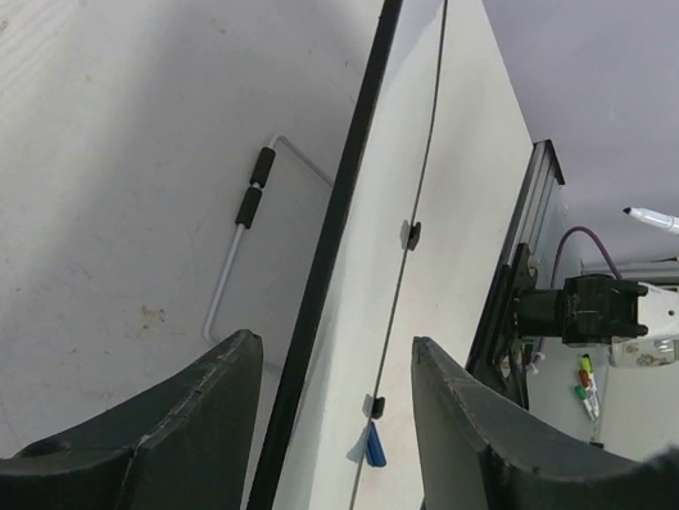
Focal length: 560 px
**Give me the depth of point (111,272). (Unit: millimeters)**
Approx. 290 mm.

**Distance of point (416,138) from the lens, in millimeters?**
Approx. 542 mm.

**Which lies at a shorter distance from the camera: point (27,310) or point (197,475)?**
Point (197,475).

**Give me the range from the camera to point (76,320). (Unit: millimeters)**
Approx. 273 mm.

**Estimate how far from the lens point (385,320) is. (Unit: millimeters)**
Approx. 486 mm.

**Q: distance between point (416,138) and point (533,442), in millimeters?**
Approx. 489 mm.

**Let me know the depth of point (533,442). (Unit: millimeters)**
Approx. 76 mm.

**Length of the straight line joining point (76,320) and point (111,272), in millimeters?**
Approx. 30 mm.

